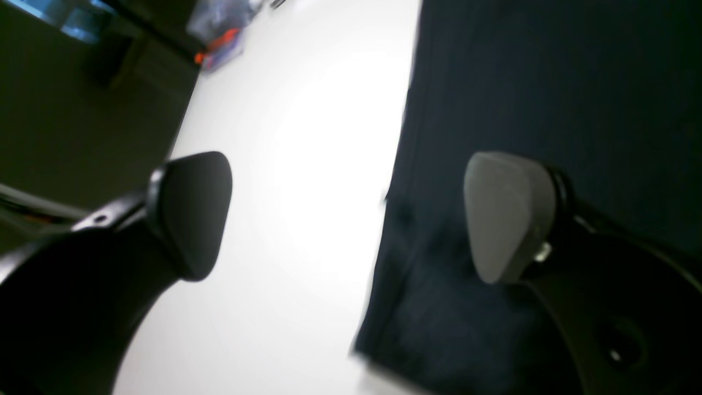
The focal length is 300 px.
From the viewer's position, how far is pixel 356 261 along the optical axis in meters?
0.26

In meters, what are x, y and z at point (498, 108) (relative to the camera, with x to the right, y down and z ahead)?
(0.114, -0.074, 0.239)

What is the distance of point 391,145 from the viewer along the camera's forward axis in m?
0.29

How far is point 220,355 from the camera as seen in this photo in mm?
314

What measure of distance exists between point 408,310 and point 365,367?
53 millimetres

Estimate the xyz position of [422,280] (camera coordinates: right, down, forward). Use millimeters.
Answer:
(49, 59, 220)

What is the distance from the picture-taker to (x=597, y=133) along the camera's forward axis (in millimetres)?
190

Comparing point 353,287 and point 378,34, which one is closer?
point 353,287

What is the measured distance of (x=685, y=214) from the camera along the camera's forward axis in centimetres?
15.1

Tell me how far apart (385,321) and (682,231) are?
0.592ft

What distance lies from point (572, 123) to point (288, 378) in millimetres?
295

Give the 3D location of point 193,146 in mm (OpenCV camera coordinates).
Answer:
(-315, -105, 571)

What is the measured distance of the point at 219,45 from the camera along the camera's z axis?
677mm

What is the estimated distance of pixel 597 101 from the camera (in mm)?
197

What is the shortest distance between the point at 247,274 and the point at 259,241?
4.0 centimetres

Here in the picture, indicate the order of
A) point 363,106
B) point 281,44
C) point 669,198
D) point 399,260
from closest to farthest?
point 669,198 → point 399,260 → point 363,106 → point 281,44

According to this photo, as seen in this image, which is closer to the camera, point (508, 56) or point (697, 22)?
point (697, 22)

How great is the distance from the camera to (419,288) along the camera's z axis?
0.22 m

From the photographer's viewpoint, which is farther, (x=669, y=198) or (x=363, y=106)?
(x=363, y=106)

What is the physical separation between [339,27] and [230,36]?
0.37 m

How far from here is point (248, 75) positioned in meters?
0.55

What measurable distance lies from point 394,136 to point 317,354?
0.21 m

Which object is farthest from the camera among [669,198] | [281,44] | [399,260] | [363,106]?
[281,44]
